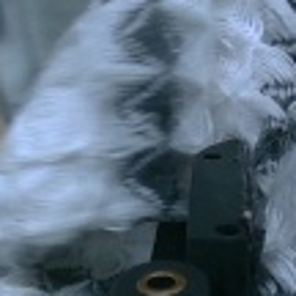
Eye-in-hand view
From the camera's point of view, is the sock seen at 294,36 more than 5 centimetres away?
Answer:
Yes.
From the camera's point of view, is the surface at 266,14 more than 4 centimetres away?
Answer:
Yes.
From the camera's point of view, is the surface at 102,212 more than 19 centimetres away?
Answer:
No.
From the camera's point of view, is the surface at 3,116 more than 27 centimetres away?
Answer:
No.
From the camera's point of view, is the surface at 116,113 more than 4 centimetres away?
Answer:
Yes.
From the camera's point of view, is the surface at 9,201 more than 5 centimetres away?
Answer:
Yes.
